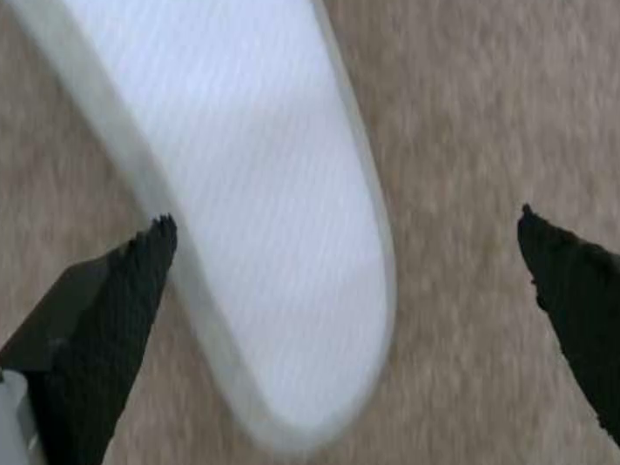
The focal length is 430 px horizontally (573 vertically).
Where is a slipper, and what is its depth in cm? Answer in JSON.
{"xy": [246, 138], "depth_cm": 15.1}
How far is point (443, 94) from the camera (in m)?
0.20
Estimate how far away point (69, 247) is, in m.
0.15
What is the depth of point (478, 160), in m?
0.20
